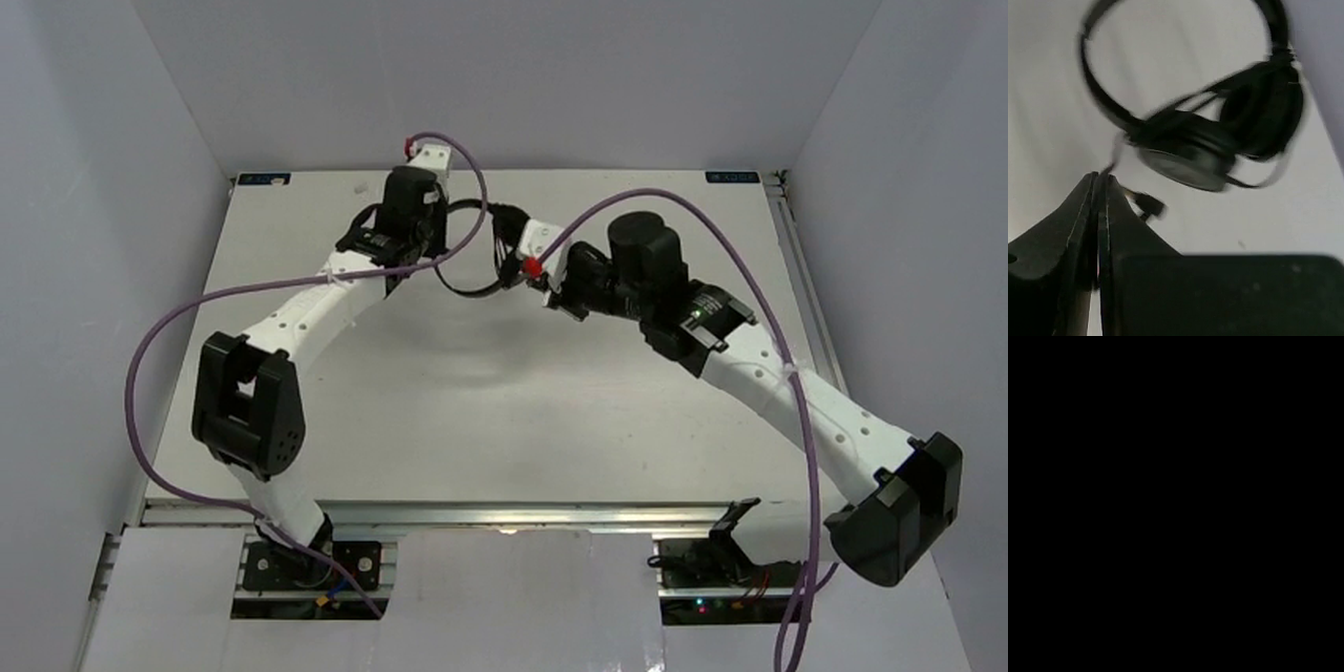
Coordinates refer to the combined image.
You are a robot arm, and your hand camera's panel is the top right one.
Projected onto the approach axis, the distance from the fingertips to the cups @ (x=1269, y=105) comes to 97 mm.
Relative to the gripper, the cups @ (x=1269, y=105) is on the right.
